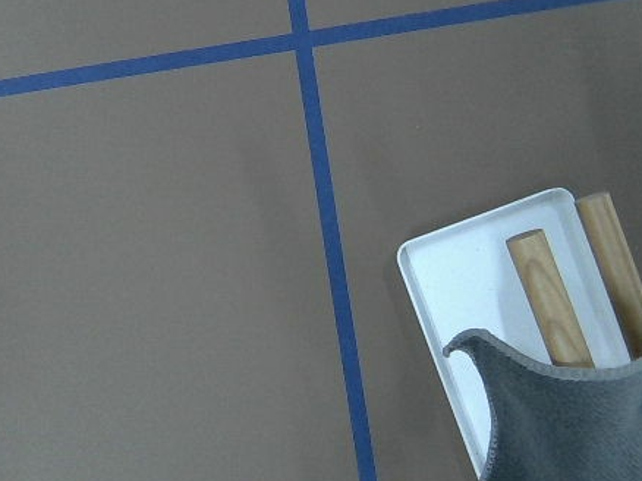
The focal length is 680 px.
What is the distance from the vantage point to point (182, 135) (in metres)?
0.39

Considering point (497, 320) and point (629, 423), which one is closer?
point (629, 423)

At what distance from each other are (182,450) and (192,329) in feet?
0.23

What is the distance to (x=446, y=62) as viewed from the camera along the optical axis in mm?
398

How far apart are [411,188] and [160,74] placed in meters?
0.16

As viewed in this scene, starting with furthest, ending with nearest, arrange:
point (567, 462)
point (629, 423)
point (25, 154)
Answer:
point (25, 154) > point (567, 462) > point (629, 423)

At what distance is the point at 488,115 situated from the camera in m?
0.40

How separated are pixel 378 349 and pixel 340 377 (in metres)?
0.03

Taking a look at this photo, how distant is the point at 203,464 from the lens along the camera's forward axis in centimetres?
40.3

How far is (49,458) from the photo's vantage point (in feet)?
1.31

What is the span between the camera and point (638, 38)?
0.40 m

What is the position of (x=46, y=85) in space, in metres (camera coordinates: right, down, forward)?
(-0.162, -0.091, 0.388)

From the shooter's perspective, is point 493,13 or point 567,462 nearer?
point 567,462

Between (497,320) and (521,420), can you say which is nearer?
(521,420)

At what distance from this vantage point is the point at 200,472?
0.40m

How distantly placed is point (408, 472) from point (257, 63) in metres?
0.25

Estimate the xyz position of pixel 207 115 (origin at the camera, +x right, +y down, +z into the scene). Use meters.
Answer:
(-0.067, -0.074, 0.393)

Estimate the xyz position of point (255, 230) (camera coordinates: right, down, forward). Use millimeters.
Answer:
(-38, -6, 398)

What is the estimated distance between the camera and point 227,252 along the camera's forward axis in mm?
398

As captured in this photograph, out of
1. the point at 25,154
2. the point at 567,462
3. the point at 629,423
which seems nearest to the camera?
the point at 629,423

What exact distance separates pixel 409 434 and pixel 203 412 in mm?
121

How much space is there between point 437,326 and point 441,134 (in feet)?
0.36

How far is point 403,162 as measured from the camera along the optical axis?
40.0cm
